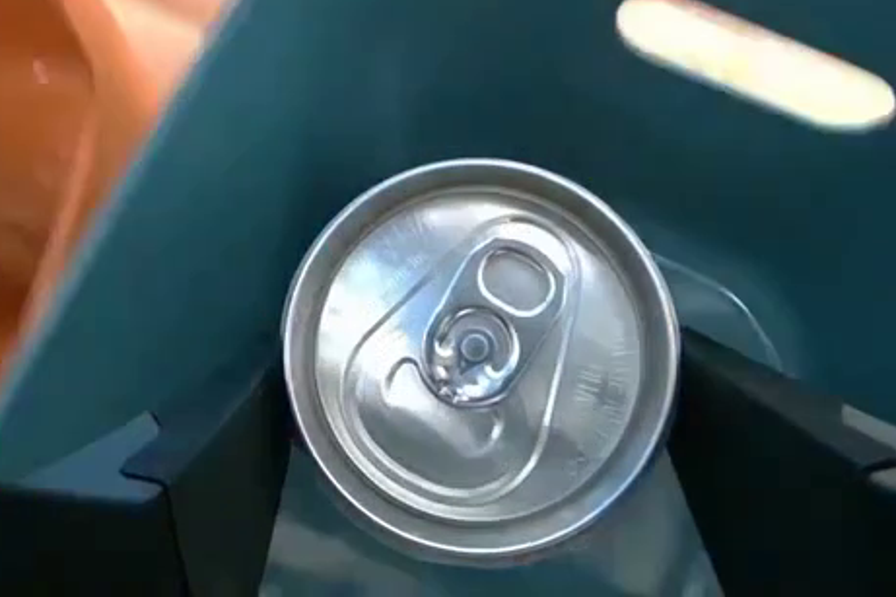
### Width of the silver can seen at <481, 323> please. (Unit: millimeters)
57 mm

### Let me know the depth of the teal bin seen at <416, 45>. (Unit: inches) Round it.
6 in

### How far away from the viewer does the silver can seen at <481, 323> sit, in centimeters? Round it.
10 cm

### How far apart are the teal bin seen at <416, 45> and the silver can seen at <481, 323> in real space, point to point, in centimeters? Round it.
8 cm

